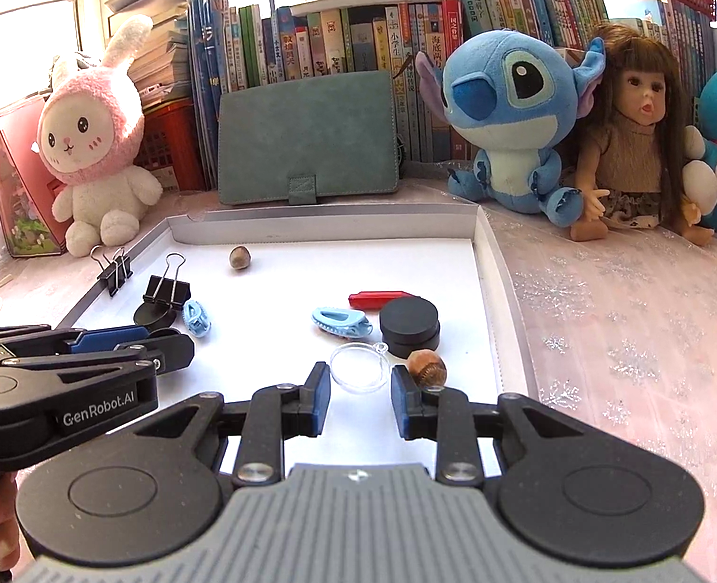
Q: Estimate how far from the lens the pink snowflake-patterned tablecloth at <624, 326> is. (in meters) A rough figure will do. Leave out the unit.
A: 0.19
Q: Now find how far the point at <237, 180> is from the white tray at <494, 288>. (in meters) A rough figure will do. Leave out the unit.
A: 0.31
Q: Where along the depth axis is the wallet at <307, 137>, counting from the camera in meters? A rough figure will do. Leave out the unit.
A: 0.36
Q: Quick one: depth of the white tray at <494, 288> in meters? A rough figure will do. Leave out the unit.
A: 0.21
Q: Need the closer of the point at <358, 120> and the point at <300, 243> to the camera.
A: point at <300, 243>
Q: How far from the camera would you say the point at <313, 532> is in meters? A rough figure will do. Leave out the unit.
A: 0.04
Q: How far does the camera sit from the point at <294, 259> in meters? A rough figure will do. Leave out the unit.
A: 0.28
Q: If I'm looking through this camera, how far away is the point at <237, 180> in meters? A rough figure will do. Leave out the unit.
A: 0.38
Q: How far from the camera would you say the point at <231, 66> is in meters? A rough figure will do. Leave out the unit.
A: 0.36
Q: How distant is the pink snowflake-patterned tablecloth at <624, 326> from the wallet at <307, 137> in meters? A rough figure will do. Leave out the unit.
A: 0.35
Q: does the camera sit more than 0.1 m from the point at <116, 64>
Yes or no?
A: yes
